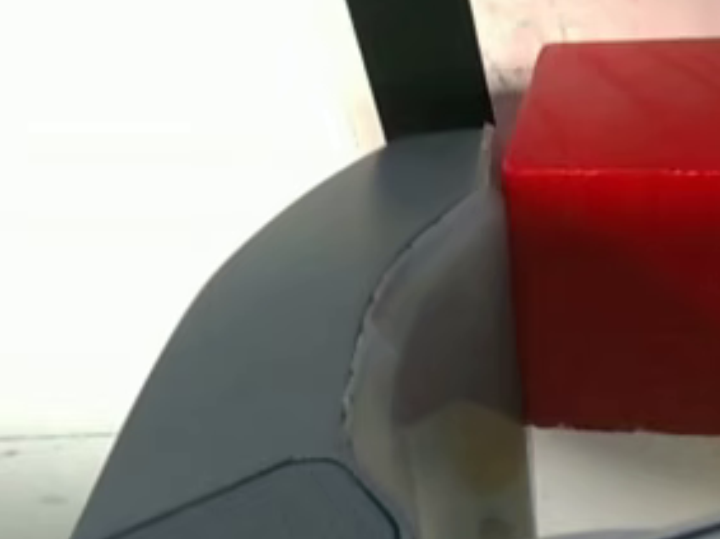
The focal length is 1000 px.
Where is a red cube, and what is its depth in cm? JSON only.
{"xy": [678, 169], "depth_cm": 10.9}
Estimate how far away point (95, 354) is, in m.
0.194
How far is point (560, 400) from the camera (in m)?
0.126
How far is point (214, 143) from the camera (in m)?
0.161
